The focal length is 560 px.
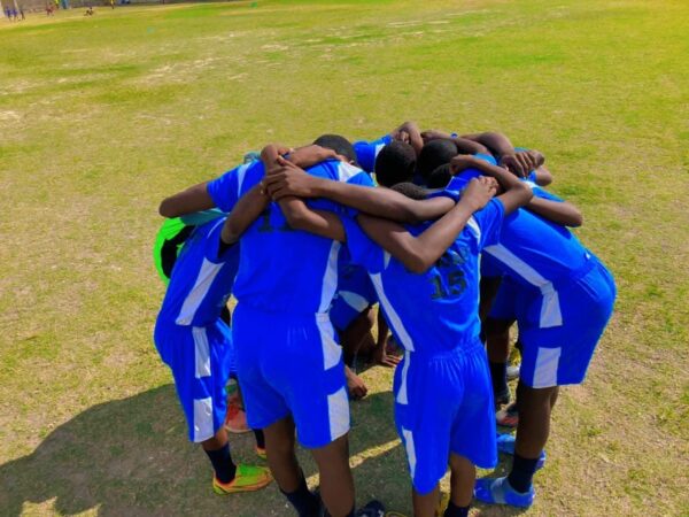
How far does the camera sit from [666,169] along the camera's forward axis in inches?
274

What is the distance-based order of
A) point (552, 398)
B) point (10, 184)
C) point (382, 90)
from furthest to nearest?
point (382, 90), point (10, 184), point (552, 398)

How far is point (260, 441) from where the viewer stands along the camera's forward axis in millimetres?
3389

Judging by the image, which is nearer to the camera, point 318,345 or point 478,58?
point 318,345

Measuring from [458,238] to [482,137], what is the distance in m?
1.44

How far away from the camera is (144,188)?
7.36m

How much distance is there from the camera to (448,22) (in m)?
20.3

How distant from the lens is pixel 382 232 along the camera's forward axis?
7.39 feet

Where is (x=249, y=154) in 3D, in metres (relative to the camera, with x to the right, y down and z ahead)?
(-0.51, -0.56, 3.01)

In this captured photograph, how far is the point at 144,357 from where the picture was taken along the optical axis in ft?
14.2

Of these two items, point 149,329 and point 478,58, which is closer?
point 149,329

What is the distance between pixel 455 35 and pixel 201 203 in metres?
16.8

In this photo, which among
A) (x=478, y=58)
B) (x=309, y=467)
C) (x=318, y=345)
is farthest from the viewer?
(x=478, y=58)

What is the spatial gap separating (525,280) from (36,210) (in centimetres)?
635

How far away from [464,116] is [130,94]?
24.7 feet

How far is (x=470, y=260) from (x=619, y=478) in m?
1.76

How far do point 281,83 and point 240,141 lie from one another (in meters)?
4.38

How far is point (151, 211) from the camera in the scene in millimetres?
6709

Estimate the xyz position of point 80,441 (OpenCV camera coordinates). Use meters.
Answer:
(-1.69, 1.17, 3.60)

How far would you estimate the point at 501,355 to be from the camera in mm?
3581

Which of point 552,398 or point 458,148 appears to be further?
point 458,148

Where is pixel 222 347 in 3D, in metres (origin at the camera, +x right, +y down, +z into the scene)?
(-0.65, 0.47, 2.98)

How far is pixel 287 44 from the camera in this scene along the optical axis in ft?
58.6
